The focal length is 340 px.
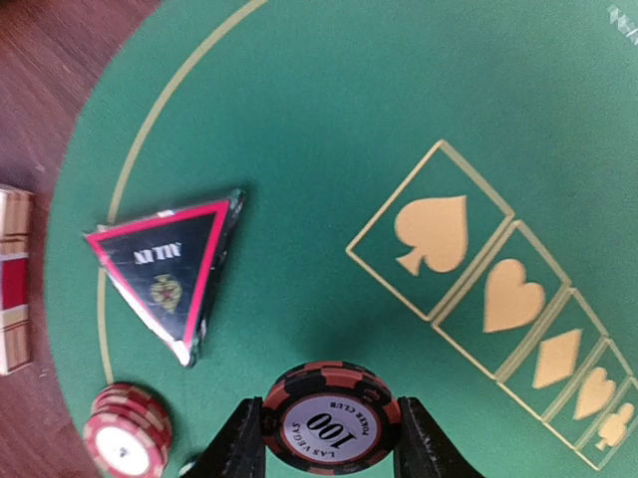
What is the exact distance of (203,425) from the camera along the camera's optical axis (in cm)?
12.3

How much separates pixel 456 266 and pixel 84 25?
20.6 centimetres

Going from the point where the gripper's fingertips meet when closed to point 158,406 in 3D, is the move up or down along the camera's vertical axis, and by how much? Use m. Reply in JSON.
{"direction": "down", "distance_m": 0.018}

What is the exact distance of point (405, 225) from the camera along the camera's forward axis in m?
0.121

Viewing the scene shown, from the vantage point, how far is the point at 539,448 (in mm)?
128

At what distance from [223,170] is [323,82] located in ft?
0.163

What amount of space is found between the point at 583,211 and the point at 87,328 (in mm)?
229

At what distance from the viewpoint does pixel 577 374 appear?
0.414 ft

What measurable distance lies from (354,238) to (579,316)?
11.5 centimetres

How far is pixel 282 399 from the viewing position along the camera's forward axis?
81 mm

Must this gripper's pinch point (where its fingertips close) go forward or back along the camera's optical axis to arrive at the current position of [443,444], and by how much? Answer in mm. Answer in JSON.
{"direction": "back", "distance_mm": 29}

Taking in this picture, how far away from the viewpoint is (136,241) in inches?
4.29

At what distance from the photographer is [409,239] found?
0.397 ft

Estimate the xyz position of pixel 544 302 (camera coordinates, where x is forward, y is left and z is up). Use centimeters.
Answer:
(12.4, -9.6, -2.8)

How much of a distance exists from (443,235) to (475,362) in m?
0.056

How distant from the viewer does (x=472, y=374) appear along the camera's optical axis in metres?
0.124

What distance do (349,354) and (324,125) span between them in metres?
0.085

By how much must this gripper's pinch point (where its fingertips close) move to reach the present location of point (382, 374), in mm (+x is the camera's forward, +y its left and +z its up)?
(31, -21, 1)

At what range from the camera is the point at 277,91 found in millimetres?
117

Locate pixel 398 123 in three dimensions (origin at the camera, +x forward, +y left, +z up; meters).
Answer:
(0.119, -0.027, 0.042)

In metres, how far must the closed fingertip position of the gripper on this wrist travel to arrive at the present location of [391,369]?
0.040

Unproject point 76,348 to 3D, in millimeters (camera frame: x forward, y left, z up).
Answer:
(121, 114, -51)
